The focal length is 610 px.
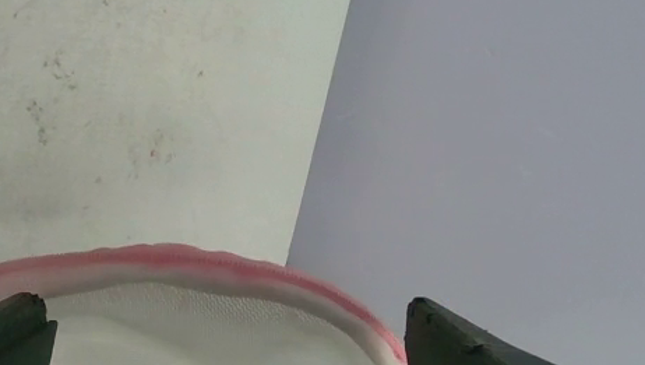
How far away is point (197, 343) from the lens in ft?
0.547

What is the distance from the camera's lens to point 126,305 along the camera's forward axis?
150 millimetres

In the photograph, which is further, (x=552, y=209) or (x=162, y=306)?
(x=552, y=209)

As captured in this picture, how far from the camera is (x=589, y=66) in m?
0.610

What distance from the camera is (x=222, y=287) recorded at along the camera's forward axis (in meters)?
0.141

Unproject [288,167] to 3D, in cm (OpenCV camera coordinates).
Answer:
(-3.7, -1.5, 63.2)

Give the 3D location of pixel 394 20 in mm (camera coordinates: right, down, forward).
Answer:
(75, -174, 690)

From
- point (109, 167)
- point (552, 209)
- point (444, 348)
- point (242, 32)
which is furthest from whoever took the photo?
point (552, 209)

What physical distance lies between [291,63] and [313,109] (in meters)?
0.076

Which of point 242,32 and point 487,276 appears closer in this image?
point 242,32

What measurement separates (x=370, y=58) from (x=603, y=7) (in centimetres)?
22.7

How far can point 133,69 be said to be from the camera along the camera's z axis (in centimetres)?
40.6

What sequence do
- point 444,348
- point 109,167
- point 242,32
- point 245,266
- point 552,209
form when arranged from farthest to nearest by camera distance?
1. point 552,209
2. point 242,32
3. point 109,167
4. point 245,266
5. point 444,348

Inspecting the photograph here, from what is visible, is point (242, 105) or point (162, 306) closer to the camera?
point (162, 306)

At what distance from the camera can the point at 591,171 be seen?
1.994 feet

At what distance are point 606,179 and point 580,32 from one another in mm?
140

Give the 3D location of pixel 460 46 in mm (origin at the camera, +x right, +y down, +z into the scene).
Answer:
(139, -138, 660)

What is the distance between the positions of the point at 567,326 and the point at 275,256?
11.90 inches

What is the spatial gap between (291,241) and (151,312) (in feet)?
1.945

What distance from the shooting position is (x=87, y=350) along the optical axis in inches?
7.09

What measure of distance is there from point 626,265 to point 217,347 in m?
0.529

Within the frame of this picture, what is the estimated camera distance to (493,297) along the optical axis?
0.645m

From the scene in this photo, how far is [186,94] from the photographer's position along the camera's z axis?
1.516ft
